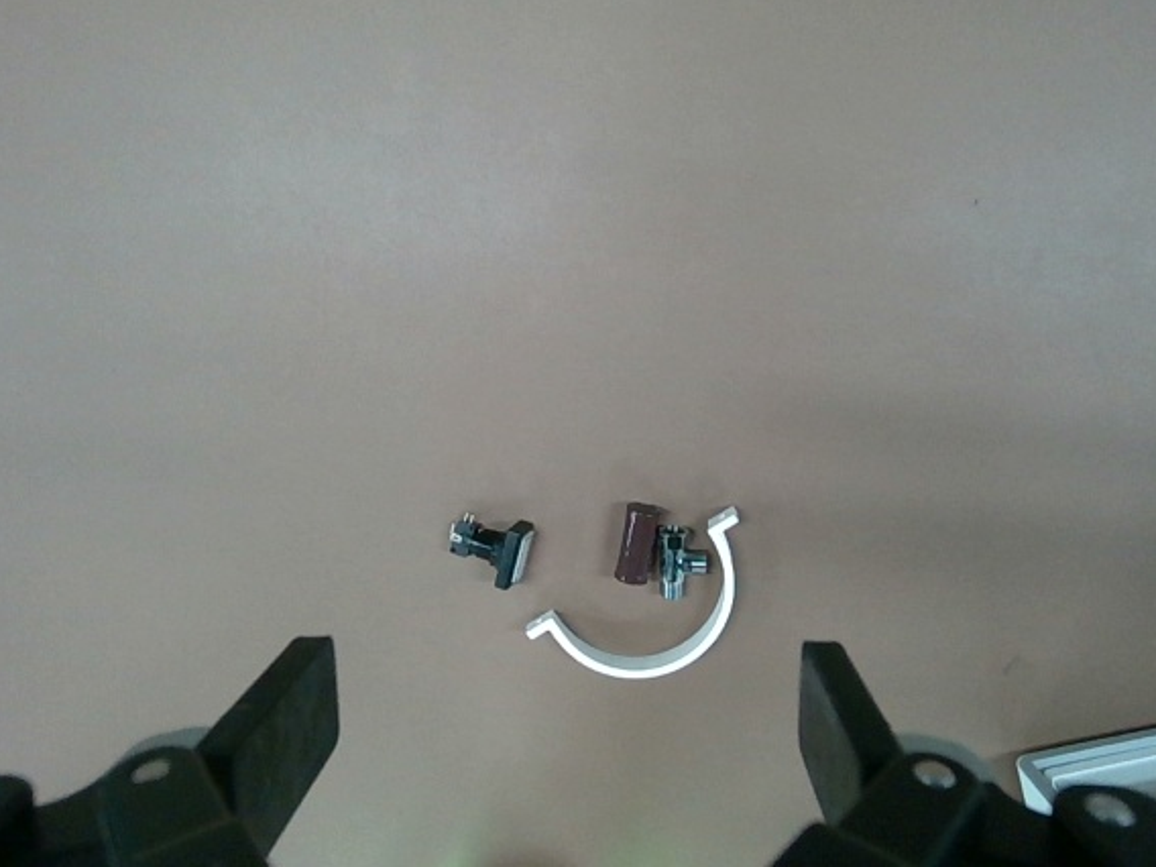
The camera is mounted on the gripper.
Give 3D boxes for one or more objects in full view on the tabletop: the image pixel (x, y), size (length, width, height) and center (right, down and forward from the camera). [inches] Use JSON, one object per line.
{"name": "black metal connector", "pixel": [507, 550], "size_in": [2.7, 2.0, 1.1], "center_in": [-2.8, 3.7, 25.9]}
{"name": "white curved plastic handle", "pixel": [676, 658], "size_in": [7.7, 3.8, 0.8], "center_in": [2.6, 5.9, 26.0]}

